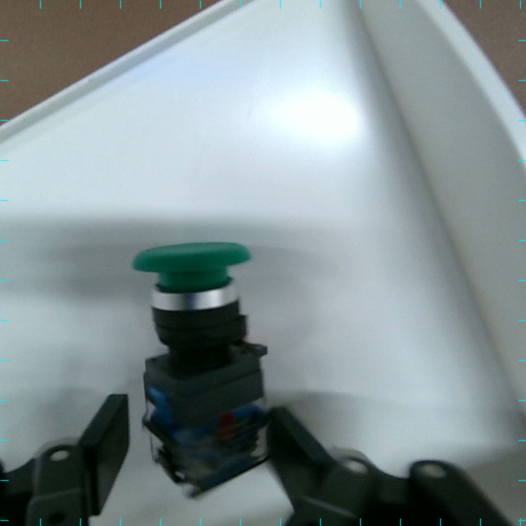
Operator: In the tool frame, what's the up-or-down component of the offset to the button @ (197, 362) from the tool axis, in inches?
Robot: Up 1.1 inches
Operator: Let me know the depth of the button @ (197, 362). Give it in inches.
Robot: Approximately 5.7 inches
